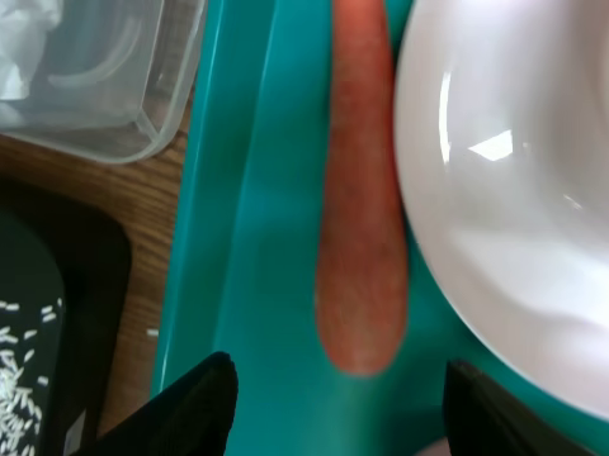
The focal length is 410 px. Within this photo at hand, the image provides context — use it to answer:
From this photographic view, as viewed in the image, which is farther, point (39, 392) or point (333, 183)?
point (39, 392)

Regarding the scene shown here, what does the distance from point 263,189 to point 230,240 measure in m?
0.023

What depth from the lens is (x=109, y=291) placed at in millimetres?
158

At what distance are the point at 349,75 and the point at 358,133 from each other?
0.68 inches

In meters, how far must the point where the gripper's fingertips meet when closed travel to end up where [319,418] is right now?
0.077

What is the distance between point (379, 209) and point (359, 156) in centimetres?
1.6

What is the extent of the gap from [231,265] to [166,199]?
0.035 m

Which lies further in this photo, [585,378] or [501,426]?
[585,378]

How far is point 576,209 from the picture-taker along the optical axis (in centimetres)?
12.2

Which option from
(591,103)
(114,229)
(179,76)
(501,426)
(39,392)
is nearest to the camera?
(501,426)

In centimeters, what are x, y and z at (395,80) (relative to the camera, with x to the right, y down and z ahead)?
(2.7, -4.4, 12.0)

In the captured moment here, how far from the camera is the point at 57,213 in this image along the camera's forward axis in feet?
0.505

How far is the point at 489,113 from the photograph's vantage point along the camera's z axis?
121 mm

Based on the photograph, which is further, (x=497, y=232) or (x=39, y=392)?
(x=39, y=392)

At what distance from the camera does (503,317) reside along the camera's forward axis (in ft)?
0.400

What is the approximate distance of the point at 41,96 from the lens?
14.2 cm

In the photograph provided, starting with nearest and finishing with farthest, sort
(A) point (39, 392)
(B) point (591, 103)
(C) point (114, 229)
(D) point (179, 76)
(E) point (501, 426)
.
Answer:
(E) point (501, 426) → (B) point (591, 103) → (D) point (179, 76) → (C) point (114, 229) → (A) point (39, 392)

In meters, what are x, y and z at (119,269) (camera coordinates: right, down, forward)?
(-0.069, 0.016, 0.161)

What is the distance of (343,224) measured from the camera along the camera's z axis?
11.9 cm

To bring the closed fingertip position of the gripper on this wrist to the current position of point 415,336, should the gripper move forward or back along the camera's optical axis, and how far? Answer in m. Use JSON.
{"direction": "forward", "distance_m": 0.051}

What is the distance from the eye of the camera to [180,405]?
0.228 ft

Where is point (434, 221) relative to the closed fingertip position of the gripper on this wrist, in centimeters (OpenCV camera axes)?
(3.1, -3.6, 2.5)

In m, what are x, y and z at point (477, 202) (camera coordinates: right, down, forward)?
(0.055, -0.008, 0.126)

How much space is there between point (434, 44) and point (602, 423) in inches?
5.63

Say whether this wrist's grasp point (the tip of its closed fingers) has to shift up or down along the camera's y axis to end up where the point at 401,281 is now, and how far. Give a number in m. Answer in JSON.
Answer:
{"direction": "up", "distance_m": 0.018}

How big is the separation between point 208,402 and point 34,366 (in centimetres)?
14.1

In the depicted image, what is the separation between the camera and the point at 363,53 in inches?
4.61
